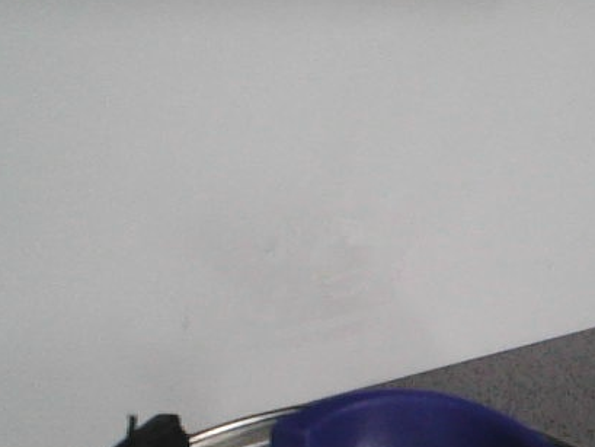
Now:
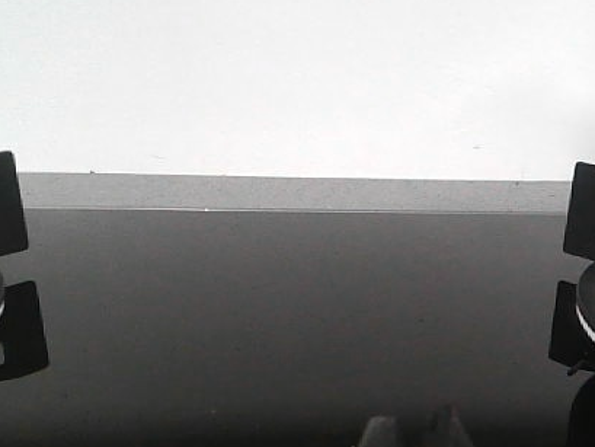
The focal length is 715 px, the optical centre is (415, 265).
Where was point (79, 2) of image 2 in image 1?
out of view
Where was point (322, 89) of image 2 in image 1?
out of view
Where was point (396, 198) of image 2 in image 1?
out of view
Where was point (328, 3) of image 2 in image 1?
out of view
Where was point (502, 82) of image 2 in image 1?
out of view
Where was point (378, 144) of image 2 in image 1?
out of view
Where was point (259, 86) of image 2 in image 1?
out of view
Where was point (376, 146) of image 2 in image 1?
out of view
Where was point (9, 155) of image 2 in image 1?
out of view
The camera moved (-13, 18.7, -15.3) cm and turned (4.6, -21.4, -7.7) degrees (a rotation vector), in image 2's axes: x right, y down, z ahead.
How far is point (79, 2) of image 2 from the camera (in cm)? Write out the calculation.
Match in image 1: out of view, so can't triangulate
Depth: about 48.6 cm
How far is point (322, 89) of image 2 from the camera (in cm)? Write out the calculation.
Match in image 1: out of view, so can't triangulate
Depth: about 52.5 cm
